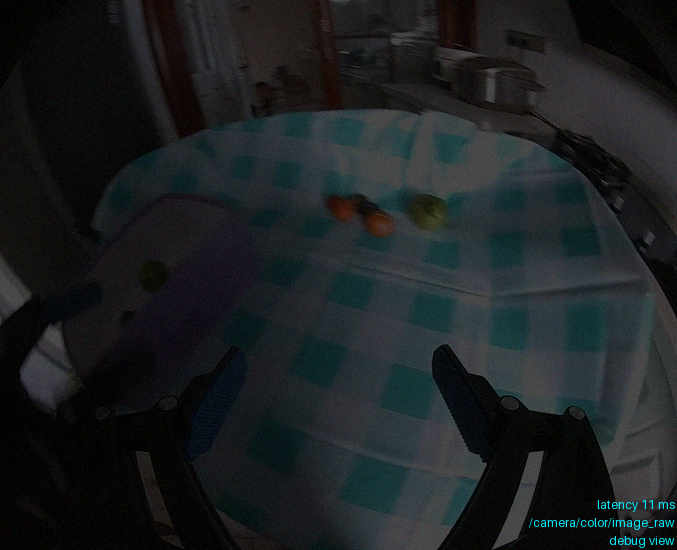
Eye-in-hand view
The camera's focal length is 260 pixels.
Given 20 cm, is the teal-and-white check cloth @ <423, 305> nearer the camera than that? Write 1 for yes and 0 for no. 0
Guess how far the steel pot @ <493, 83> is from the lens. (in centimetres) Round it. 57 cm
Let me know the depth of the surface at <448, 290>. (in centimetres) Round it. 34 cm
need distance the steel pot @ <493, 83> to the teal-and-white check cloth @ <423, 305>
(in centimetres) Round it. 84 cm
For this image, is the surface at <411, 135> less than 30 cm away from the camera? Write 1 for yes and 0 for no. 0
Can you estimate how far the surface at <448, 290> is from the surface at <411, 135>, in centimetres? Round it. 29 cm
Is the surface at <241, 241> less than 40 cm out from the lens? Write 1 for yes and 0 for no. 1
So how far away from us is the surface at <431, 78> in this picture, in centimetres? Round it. 107 cm
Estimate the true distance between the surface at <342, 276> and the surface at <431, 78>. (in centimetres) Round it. 143 cm
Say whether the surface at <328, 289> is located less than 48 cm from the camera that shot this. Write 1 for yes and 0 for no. 1
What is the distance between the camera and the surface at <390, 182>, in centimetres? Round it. 47 cm
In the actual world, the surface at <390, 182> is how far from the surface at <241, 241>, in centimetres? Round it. 30 cm
